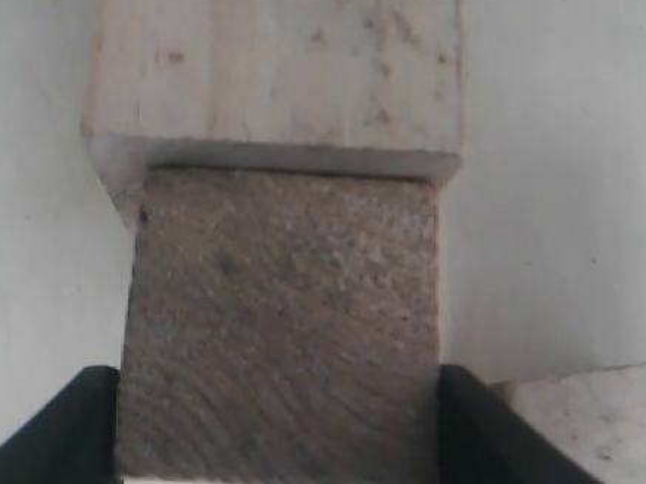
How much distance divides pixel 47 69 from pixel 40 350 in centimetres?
6.7

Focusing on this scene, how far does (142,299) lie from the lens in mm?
101

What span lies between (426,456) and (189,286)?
4.0cm

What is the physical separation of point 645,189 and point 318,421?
0.383ft

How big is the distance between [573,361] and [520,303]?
0.056 feet

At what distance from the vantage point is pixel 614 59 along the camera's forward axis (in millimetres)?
186

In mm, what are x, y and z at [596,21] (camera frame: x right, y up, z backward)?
(68, 56, -188)

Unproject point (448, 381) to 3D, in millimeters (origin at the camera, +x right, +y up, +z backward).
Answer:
(17, -19, -104)

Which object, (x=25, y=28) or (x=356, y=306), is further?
(x=25, y=28)

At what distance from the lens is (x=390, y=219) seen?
10.6 centimetres

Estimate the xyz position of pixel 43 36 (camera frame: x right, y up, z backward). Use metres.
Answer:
(-0.068, 0.050, -0.172)

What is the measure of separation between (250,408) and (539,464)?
0.037 metres

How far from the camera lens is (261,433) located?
3.80 inches

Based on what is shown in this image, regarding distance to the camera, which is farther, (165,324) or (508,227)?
(508,227)

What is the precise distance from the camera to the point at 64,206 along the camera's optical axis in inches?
6.42

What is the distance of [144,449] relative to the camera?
9.7 centimetres

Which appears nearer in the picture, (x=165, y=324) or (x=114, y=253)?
(x=165, y=324)

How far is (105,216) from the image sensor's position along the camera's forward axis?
0.165 metres

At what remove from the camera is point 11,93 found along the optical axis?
0.552 feet

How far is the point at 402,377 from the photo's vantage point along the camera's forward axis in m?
0.102
